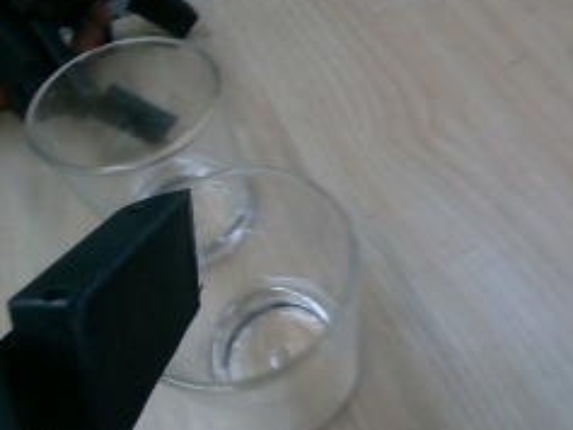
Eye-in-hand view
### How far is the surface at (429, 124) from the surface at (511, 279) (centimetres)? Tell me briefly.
Looks like 10.2 cm.

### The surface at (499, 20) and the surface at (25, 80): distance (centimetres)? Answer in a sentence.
My estimate is 28.0 cm.

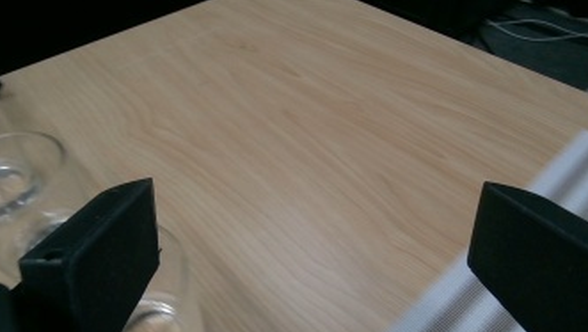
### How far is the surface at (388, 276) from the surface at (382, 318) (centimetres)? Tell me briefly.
Looks like 3.1 cm.

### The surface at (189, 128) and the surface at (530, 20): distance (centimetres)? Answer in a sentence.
My estimate is 193.5 cm.

